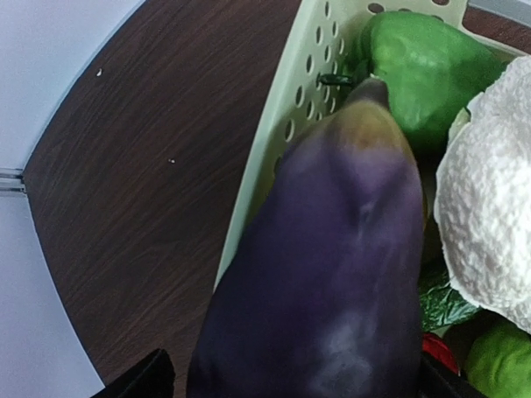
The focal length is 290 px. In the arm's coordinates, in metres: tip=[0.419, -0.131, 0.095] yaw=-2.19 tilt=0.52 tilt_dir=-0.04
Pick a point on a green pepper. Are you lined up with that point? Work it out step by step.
Green pepper: pixel (433, 67)
Where the gripper would land: (291, 371)
Gap right in the image ≈ 0.051 m
Gap up in the image ≈ 0.110 m
Image right, in the arm's axes = (cos(yaw), sin(yaw)) = (cos(-2.19), sin(-2.19)) = (-0.580, -0.814)
Image up, in the arm's axes = (-sin(yaw), cos(yaw)) = (0.814, -0.580)
Move = gap right × image right + gap up × image up = 0.051 × (-0.580, -0.814) + 0.110 × (0.814, -0.580) = (0.060, -0.105) m
New position = tip + move = (0.419, -0.131) + (0.060, -0.105) = (0.479, -0.236) m
Distance to move = √(0.060² + (-0.105)²) = 0.121 m
Lined up (within 0.02 m)? 0.121 ≥ 0.02, so no
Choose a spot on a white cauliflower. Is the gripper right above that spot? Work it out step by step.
White cauliflower: pixel (497, 203)
Where the gripper would land: (291, 371)
Gap right in the image ≈ 0.060 m
Gap up in the image ≈ 0.057 m
Image right, in the arm's axes = (cos(yaw), sin(yaw)) = (cos(-2.19), sin(-2.19)) = (-0.580, -0.814)
Image up, in the arm's axes = (-sin(yaw), cos(yaw)) = (0.814, -0.580)
Move = gap right × image right + gap up × image up = 0.060 × (-0.580, -0.814) + 0.057 × (0.814, -0.580) = (0.012, -0.082) m
New position = tip + move = (0.419, -0.131) + (0.012, -0.082) = (0.431, -0.213) m
Distance to move = √(0.012² + (-0.082)²) = 0.083 m
Lined up (within 0.02 m)? 0.083 ≥ 0.02, so no
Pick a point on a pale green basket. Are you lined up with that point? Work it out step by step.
Pale green basket: pixel (324, 26)
Where the gripper would land: (291, 371)
Gap right in the image ≈ 0.010 m
Gap up in the image ≈ 0.134 m
Image right, in the arm's axes = (cos(yaw), sin(yaw)) = (cos(-2.19), sin(-2.19)) = (-0.580, -0.814)
Image up, in the arm's axes = (-sin(yaw), cos(yaw)) = (0.814, -0.580)
Move = gap right × image right + gap up × image up = 0.010 × (-0.580, -0.814) + 0.134 × (0.814, -0.580) = (0.103, -0.086) m
New position = tip + move = (0.419, -0.131) + (0.103, -0.086) = (0.522, -0.217) m
Distance to move = √(0.103² + (-0.086)²) = 0.134 m
Lined up (within 0.02 m)? 0.134 ≥ 0.02, so no
